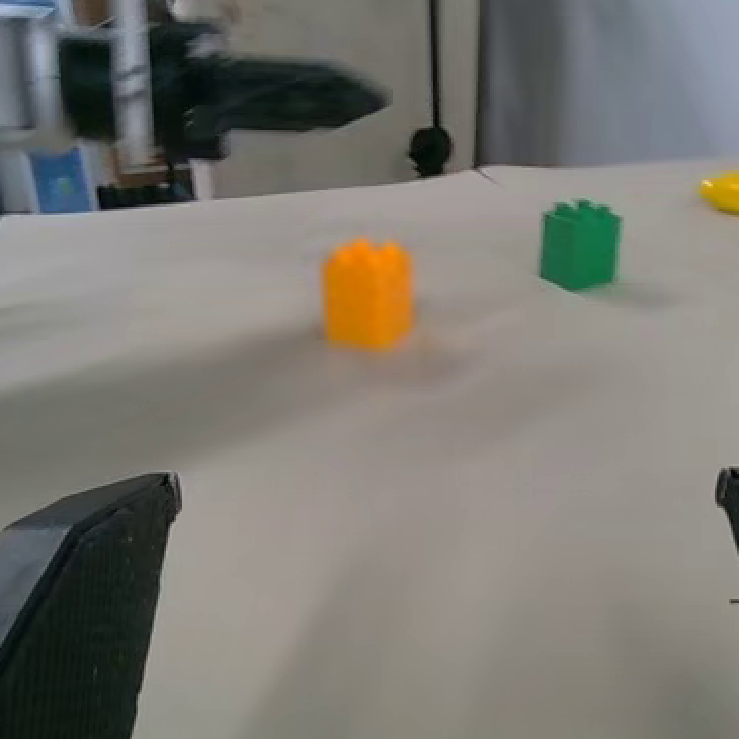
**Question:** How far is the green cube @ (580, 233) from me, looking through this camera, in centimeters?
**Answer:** 42.4 cm

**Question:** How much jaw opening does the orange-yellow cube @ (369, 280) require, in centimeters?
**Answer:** 4.1 cm

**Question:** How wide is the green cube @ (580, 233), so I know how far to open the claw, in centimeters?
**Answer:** 4.1 cm

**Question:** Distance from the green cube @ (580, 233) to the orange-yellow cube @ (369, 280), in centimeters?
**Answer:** 13.6 cm

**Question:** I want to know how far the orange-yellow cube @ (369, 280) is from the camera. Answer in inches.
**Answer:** 13.8 in

